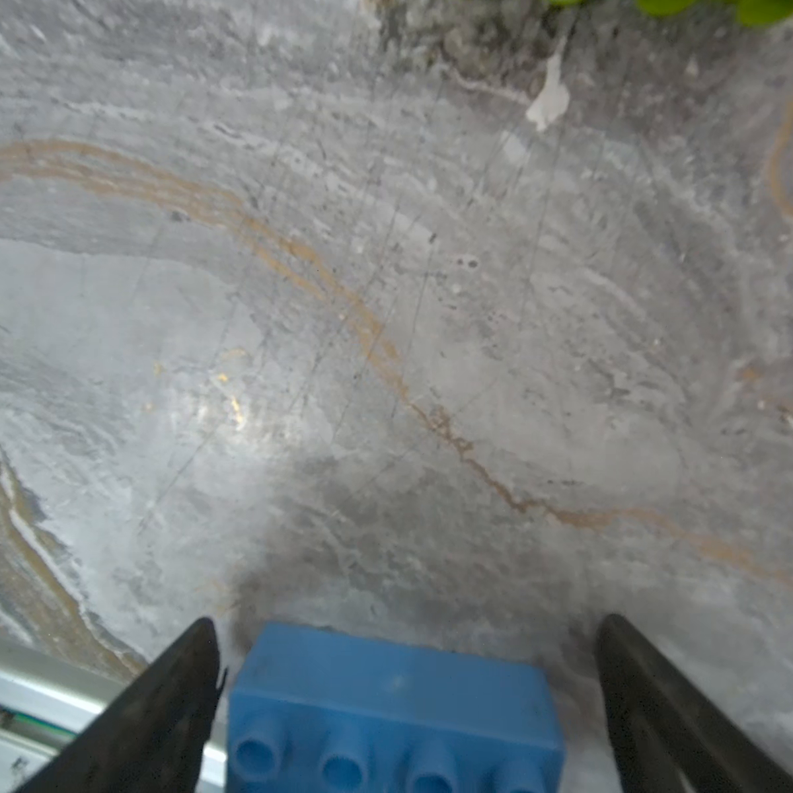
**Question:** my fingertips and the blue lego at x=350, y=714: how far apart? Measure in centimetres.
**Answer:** 1.6 centimetres

